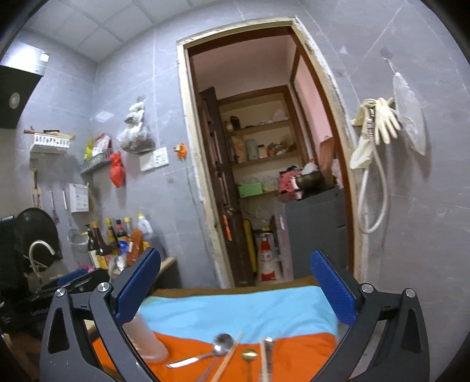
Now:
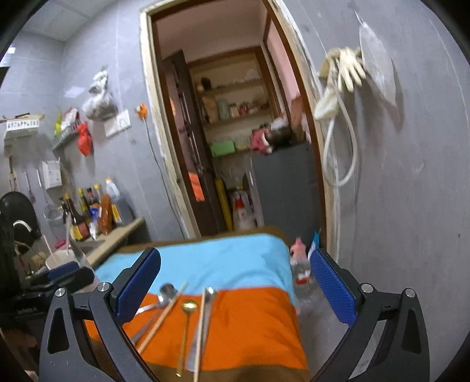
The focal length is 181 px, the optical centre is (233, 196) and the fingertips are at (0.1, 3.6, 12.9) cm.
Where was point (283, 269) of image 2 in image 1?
[330, 316]
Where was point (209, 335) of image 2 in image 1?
[273, 378]
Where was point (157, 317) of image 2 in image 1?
[216, 366]
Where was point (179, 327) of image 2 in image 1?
[242, 374]
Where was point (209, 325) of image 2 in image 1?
[272, 370]
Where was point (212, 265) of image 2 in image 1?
[267, 315]
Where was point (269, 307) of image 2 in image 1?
[325, 350]
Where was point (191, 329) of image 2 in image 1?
[254, 375]
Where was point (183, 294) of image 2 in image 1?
[240, 344]
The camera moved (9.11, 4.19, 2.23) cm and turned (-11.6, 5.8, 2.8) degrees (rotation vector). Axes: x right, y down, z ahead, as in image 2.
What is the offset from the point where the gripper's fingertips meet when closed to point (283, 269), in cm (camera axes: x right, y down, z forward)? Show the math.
In image 1: (330, 316)
Lens distortion: too large to triangulate
Depth ≈ 32.5 cm
Right of the camera ≈ 9.9 cm
Down from the camera ≈ 14.4 cm
From the fingertips = (right, down, depth) - fingertips = (9.9, 14.4, 32.5) - (0.1, 3.6, 12.9) = (9.8, 10.8, 19.6) cm
Is that point where the fingertips would close? no
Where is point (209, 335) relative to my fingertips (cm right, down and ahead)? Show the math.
In image 1: (273, 378)
Lens distortion: too large to triangulate
Depth ≈ 20.3 cm
Right of the camera ≈ -3.5 cm
Down from the camera ≈ 20.1 cm
From the fingertips = (right, down, depth) - fingertips = (-3.5, 20.1, 20.3) - (0.1, 3.6, 12.9) = (-3.6, 16.5, 7.4) cm
Is that point where the fingertips would close? no
